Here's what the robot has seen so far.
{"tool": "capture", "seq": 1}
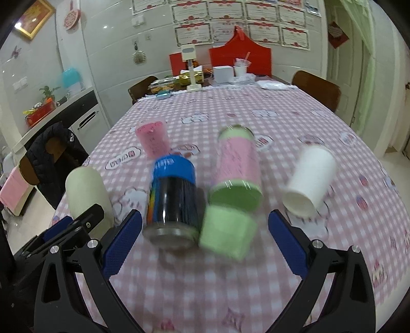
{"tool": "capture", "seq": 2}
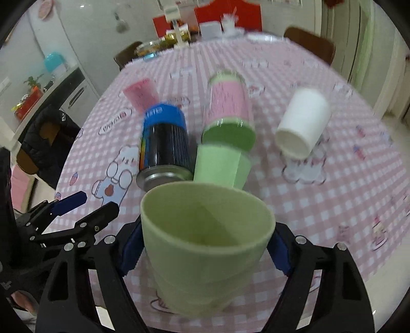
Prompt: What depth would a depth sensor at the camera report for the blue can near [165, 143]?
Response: 16.4 centimetres

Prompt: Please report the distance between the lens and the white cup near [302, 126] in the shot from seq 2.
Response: 15.8 centimetres

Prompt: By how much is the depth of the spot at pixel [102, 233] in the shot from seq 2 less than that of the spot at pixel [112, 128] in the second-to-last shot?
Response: 30.8 centimetres

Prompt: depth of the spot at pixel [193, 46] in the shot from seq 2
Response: 55.1 centimetres

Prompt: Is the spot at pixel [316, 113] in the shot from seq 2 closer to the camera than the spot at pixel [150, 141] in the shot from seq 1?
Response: Yep

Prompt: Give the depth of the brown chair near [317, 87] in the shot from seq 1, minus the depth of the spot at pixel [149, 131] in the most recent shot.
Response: 43.8 centimetres

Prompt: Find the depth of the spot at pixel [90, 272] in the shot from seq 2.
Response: 14.8 centimetres

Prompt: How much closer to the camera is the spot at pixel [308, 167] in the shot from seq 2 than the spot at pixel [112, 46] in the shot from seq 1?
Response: 67.7 centimetres

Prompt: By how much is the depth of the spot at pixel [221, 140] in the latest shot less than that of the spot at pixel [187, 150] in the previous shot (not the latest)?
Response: 15.4 centimetres

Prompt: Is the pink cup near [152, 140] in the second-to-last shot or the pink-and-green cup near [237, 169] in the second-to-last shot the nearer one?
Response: The pink-and-green cup

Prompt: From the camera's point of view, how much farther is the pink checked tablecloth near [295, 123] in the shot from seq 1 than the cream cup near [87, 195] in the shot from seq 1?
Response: 19.9 centimetres

